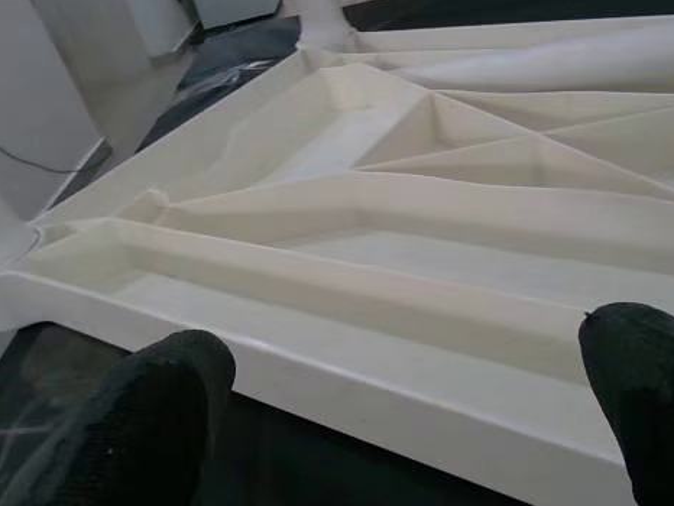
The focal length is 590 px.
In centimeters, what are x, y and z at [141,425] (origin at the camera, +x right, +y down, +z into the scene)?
(-2.4, 2.1, 7.2)

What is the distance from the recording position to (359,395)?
0.171m

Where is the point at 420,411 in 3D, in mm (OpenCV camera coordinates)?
(23, 43, 159)

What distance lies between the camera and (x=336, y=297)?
0.228m

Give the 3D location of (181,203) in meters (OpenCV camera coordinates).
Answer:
(-0.084, -0.027, 0.328)

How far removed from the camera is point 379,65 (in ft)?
1.441

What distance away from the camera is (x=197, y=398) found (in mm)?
87

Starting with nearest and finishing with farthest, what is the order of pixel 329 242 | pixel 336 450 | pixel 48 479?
pixel 48 479
pixel 336 450
pixel 329 242

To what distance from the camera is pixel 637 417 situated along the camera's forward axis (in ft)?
0.256

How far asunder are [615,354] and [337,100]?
37.8 cm

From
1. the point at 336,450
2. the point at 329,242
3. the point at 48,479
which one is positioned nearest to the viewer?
the point at 48,479

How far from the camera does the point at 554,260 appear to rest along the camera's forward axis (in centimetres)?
23.1

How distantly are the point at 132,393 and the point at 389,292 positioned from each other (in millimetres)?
144

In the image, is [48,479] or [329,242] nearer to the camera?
[48,479]

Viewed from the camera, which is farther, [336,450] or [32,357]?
[32,357]

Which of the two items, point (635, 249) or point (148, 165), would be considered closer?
point (635, 249)

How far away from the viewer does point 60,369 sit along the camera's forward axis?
28.2 cm

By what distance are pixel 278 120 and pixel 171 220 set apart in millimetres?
115

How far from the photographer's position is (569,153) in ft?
0.851

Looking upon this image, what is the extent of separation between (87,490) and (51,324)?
0.275 metres

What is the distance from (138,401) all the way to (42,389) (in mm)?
232

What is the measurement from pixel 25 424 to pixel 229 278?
10.7cm

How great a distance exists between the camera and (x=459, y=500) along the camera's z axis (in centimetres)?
17.5
